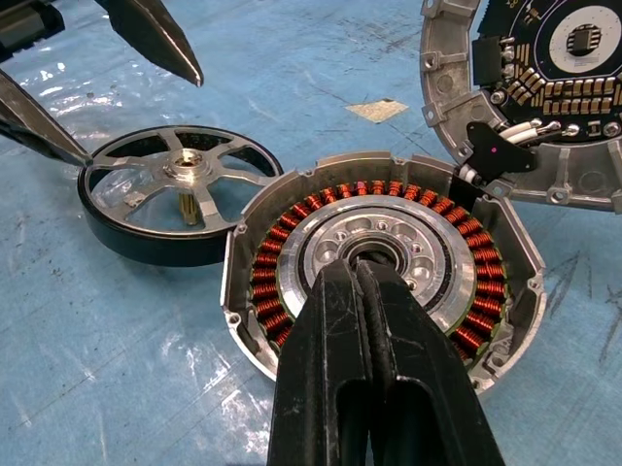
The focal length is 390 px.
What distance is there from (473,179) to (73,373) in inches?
6.11

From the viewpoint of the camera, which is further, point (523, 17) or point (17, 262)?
point (17, 262)

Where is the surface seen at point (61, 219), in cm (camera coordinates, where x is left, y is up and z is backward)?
(12.5, 0.8, -19.5)

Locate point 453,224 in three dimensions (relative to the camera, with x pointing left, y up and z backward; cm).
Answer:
(-4.9, 0.4, -12.8)

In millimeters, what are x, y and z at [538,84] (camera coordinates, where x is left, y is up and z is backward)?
(-68, 44, -111)

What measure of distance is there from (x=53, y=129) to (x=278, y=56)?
201 millimetres

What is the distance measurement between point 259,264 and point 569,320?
10.5 cm

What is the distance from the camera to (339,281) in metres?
0.079

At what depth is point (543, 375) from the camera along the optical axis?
117mm

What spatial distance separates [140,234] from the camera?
13.7 cm

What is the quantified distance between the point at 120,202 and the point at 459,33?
0.442ft

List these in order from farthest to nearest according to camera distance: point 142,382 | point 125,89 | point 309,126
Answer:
point 125,89, point 309,126, point 142,382

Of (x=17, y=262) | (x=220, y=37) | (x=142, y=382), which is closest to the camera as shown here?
(x=142, y=382)

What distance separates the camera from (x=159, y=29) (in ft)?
0.494

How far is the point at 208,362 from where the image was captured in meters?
0.132

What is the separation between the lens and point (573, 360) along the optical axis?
0.119 m

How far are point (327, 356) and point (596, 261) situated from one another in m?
0.130

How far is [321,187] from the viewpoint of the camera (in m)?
0.148

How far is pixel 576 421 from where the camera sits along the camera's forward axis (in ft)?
0.354

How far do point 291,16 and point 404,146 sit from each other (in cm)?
21.5

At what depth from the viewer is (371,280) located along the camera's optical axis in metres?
0.080

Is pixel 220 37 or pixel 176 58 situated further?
pixel 220 37
